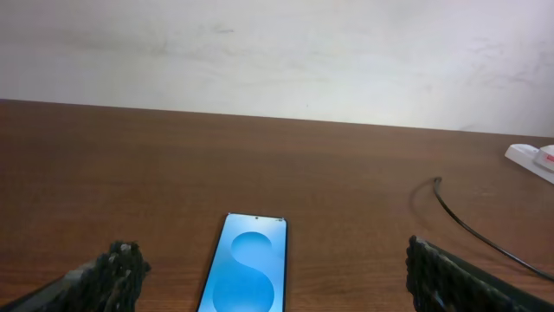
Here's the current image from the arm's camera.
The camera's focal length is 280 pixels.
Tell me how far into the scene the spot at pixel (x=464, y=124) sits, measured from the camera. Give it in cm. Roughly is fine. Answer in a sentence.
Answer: The scene depth at the spot at pixel (x=464, y=124) is 67 centimeters.
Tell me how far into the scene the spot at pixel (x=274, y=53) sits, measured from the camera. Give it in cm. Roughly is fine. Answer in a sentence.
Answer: The scene depth at the spot at pixel (x=274, y=53) is 56 centimeters.
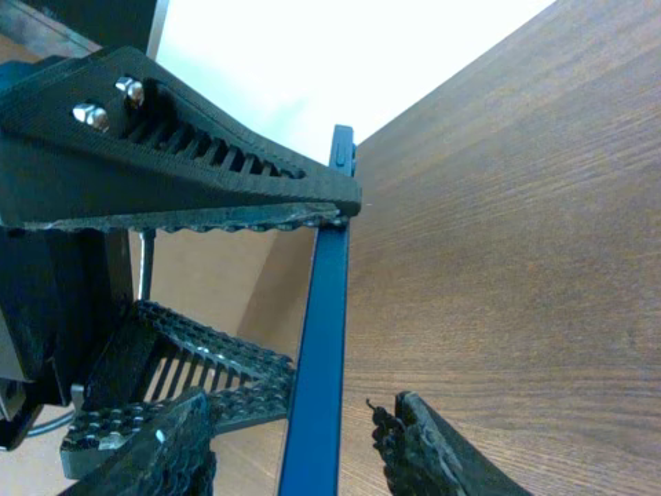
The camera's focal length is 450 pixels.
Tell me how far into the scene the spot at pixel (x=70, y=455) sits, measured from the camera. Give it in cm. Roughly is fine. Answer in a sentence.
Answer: The scene depth at the spot at pixel (x=70, y=455) is 13 centimeters.
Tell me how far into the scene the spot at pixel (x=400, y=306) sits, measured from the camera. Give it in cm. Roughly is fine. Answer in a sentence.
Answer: The scene depth at the spot at pixel (x=400, y=306) is 44 centimeters.
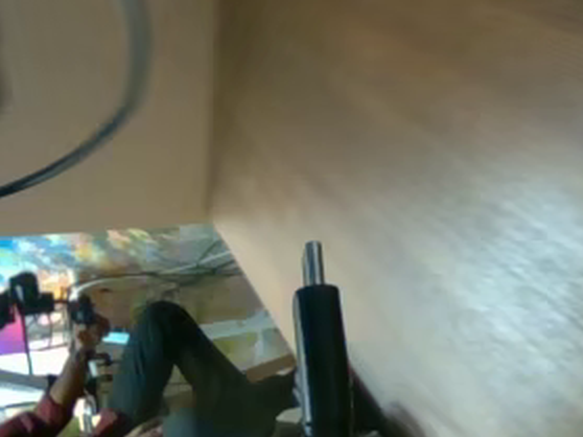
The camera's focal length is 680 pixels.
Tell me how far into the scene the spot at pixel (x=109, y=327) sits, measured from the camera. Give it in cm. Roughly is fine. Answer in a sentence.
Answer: The scene depth at the spot at pixel (x=109, y=327) is 211 centimeters.
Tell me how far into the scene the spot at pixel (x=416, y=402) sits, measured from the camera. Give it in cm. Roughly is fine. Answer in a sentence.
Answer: The scene depth at the spot at pixel (x=416, y=402) is 47 centimeters.
